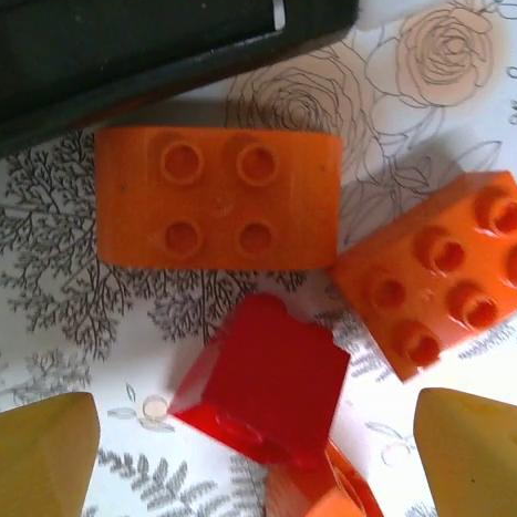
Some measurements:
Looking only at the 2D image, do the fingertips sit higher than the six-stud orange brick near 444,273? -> No
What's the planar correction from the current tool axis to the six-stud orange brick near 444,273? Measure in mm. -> 44 millimeters to the right; 23 millimeters up
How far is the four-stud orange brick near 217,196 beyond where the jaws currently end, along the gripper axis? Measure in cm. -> About 2.2 centimeters
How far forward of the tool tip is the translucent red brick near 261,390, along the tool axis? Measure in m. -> About 0.007 meters
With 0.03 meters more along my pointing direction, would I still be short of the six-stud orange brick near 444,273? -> No
